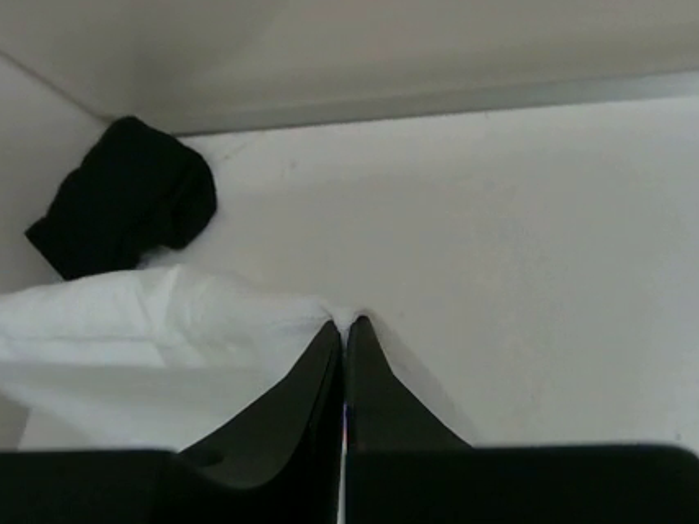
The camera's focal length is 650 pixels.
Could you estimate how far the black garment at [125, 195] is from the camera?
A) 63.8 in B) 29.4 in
B) 29.4 in
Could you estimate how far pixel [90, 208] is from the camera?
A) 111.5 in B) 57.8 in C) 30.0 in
C) 30.0 in
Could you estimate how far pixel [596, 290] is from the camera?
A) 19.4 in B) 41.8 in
A) 19.4 in
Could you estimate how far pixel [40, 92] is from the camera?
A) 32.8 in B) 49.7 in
A) 32.8 in
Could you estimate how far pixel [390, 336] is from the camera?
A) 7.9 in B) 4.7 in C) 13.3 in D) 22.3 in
D) 22.3 in
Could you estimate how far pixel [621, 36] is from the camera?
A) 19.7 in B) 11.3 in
A) 19.7 in
